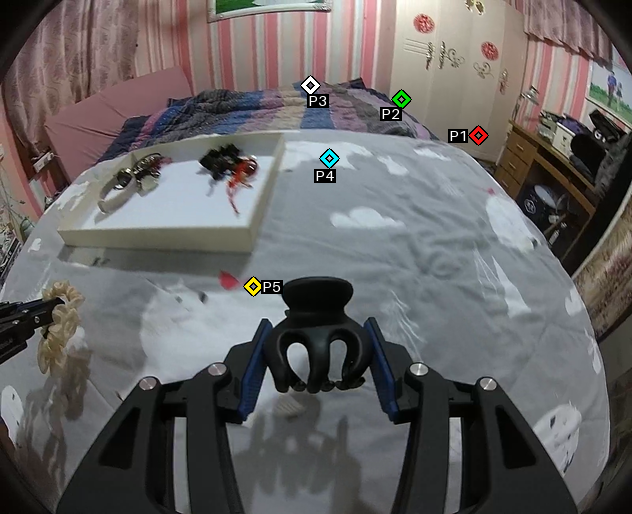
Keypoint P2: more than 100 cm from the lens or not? Yes.
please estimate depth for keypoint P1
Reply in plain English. Keypoint P1 sits 202 cm from the camera.
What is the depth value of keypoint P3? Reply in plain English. Relative to the camera, keypoint P3 sits at a depth of 206 cm.
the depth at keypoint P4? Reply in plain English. The distance between the lens and keypoint P4 is 36 cm.
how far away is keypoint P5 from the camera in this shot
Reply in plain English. Along the camera's viewing axis, keypoint P5 is 20 cm out.
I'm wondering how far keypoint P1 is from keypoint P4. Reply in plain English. The Euclidean distance from keypoint P4 to keypoint P1 measures 275 cm.
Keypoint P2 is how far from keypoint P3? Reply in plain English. The 3D distance between keypoint P3 and keypoint P2 comes to 94 cm.
